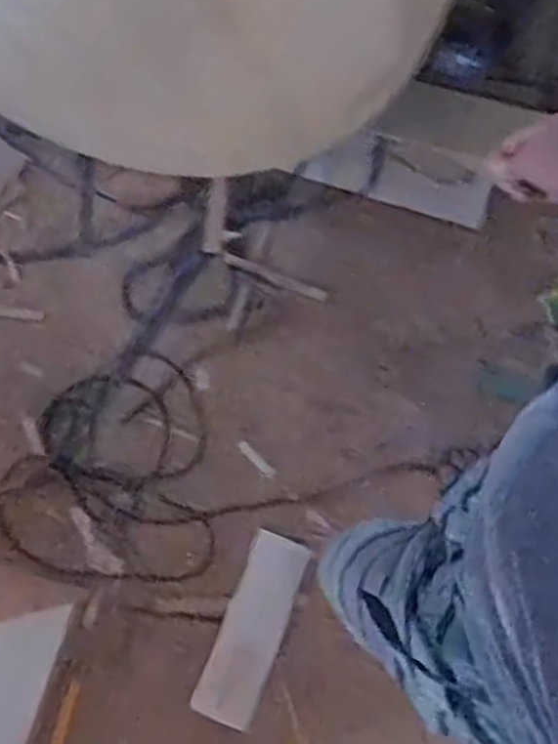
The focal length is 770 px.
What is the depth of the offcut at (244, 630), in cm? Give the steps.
Edges: (288, 538), (215, 723)
Physical span ≈ 35.7 cm
Span in pixels = √((288 - 215)² + (723 - 538)²) = 199 px
Distance from the camera = focal length · physical span / span in pixels = 770 · 35.7 / 199 = 138.1 cm
